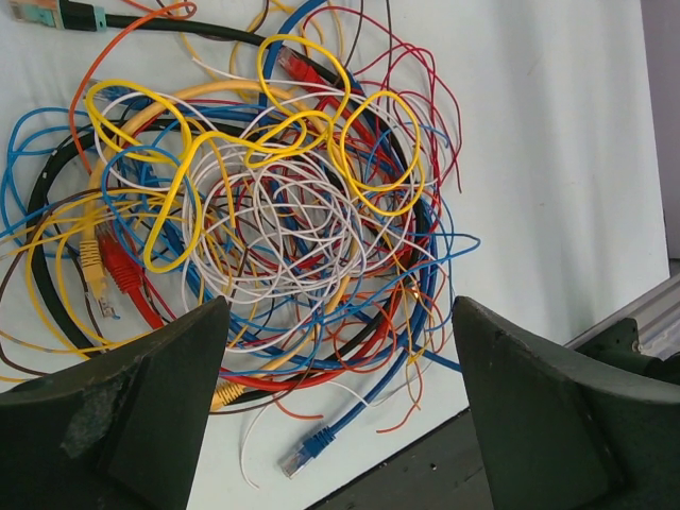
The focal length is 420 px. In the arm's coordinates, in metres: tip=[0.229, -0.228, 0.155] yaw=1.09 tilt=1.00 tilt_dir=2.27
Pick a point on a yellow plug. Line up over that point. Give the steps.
Yellow plug: pixel (230, 390)
Where the gripper would land: (244, 290)
Offset right in the image ≈ -0.005 m
Offset up in the image ≈ -0.064 m
Image right, in the arm's axes = (cos(yaw), sin(yaw)) = (cos(1.09), sin(1.09)) = (0.462, 0.887)
Image up, in the arm's axes = (-sin(yaw), cos(yaw)) = (-0.887, 0.462)
Move = offset right · image right + offset up · image up = -0.005 · (0.462, 0.887) + (-0.064) · (-0.887, 0.462) = (0.054, -0.034) m
Target = tip + move = (0.229, -0.228) + (0.054, -0.034) = (0.283, -0.262) m
Distance to move = √(0.054² + (-0.034)²) = 0.064 m
Lined up before the move (within 0.02 m)? 0.064 ≥ 0.02, so no
